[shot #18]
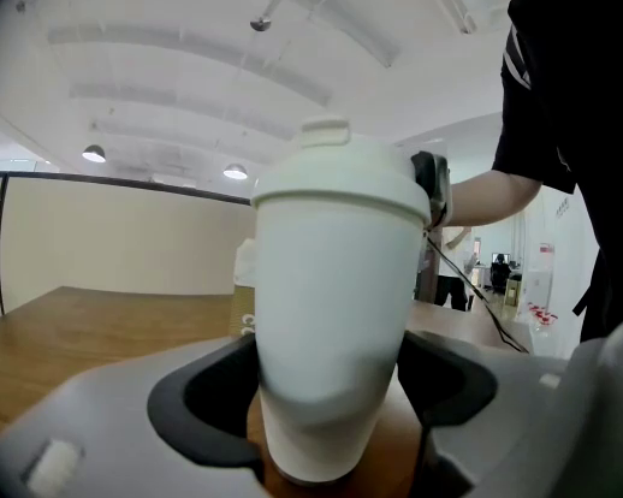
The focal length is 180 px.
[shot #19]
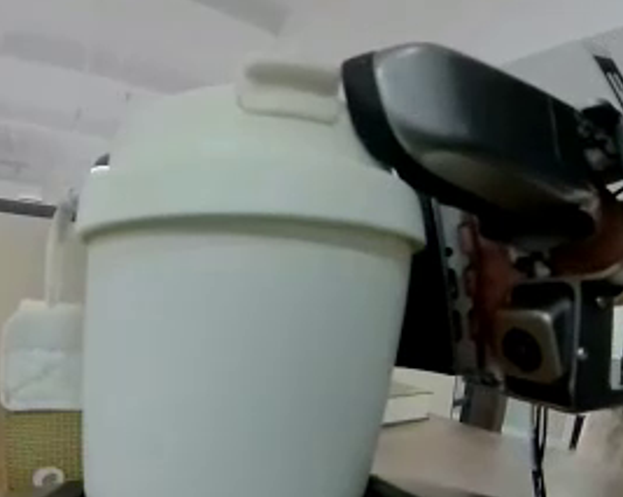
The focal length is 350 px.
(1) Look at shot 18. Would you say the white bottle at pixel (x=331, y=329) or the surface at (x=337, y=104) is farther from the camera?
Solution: the surface at (x=337, y=104)
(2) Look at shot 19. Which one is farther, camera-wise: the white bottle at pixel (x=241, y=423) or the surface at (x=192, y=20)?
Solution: the surface at (x=192, y=20)
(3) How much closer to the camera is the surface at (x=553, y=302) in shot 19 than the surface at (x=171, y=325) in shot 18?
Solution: 14.6 cm
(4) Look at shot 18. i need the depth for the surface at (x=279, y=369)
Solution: 6.3 cm
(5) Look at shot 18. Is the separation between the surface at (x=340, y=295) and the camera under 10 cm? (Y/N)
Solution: Y
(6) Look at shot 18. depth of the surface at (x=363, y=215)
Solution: 5.0 cm
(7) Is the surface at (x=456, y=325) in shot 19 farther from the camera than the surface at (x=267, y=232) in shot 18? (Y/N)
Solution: Y
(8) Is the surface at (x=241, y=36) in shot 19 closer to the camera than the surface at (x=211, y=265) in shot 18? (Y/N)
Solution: N
